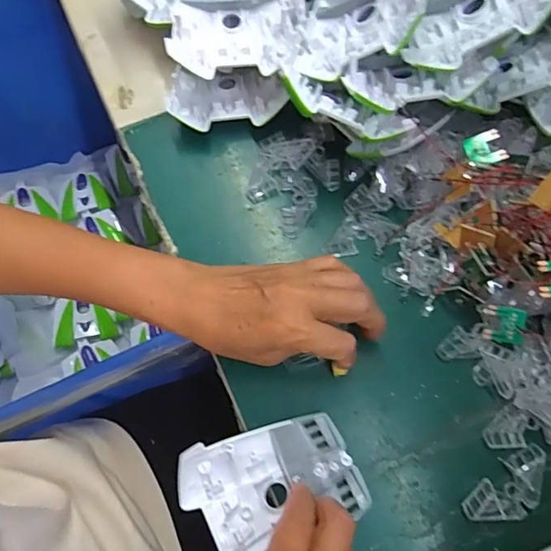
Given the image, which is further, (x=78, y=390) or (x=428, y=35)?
(x=78, y=390)

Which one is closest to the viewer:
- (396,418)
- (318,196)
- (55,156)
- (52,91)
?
(396,418)

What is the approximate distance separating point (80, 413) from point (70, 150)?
1.590ft

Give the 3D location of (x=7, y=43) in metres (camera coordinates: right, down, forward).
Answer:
(-0.340, -0.294, 0.593)

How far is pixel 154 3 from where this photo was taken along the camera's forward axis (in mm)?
410

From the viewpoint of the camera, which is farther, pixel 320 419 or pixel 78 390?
pixel 78 390

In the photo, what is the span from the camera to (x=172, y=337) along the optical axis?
0.414 meters

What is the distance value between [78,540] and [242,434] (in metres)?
0.152

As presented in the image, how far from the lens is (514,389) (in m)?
0.320

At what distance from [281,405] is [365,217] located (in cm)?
16.4

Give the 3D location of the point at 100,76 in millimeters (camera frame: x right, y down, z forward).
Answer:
(-165, -187, 438)

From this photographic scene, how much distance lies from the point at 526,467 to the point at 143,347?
1.019 ft

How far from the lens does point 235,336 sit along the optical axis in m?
0.302

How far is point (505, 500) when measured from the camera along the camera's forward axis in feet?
1.022

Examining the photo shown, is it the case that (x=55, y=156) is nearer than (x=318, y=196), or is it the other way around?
(x=318, y=196)

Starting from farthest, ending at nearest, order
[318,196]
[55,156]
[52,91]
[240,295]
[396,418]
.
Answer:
[55,156]
[52,91]
[318,196]
[396,418]
[240,295]

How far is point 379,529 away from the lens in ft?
1.030

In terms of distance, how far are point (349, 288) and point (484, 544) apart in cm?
19.2

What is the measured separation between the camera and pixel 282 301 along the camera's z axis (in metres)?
0.295

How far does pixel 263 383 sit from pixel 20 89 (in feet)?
1.928

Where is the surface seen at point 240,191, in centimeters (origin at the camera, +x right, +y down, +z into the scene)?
(-2.9, -7.1, 39.3)

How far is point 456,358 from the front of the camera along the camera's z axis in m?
0.345

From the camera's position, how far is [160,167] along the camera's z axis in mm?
407
